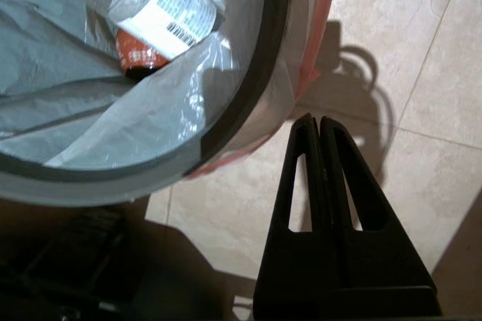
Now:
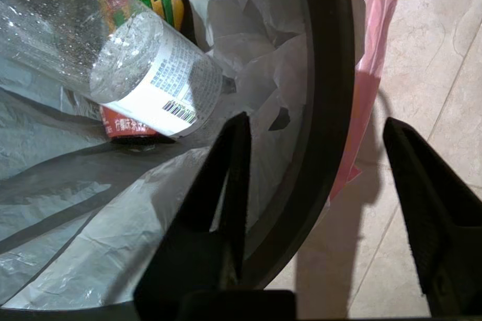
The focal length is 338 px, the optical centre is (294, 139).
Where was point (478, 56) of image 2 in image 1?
[454, 17]
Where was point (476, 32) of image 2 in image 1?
out of view
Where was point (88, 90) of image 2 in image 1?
[107, 7]
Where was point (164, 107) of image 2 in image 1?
[167, 27]
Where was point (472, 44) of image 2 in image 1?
[449, 5]
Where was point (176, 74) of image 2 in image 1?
[177, 0]
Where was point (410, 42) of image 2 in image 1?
[391, 3]
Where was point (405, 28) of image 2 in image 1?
out of view
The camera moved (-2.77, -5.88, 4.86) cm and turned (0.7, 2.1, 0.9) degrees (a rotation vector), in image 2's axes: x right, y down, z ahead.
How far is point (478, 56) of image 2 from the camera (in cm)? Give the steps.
Same point in image 1: (454, 17)
Lens distortion: small
Without the rotation = (454, 17) rotated by (-0.7, -2.1, -0.9) degrees = (437, 21)
Disparity in x = 437 - 478 = -41 px
Pixels from centre = 437 - 294 = 143 px
Depth = (focal length * move right - pixels from centre * move ahead) / disparity = (338 * (-2.77) - 143 * 4.86) / (-41) = (-936.26 - 694.98) / (-41) = -1631.24 / (-41) = 39.8 cm
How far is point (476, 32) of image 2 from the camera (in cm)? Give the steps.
Same point in image 1: out of view, so can't triangulate
Depth by eye ~ 37.9 cm
